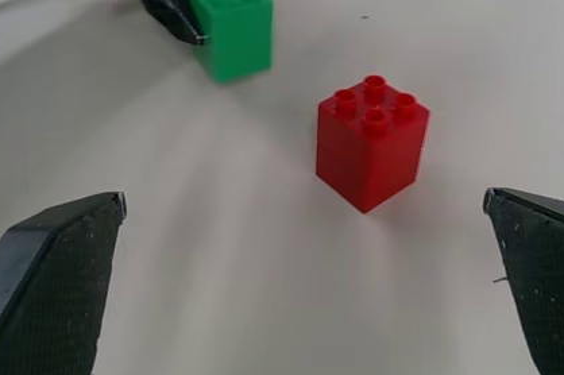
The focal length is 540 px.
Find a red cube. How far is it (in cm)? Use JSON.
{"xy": [373, 126], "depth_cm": 18.9}
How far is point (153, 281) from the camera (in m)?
0.19
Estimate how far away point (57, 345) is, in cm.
7.1
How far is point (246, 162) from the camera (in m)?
0.23
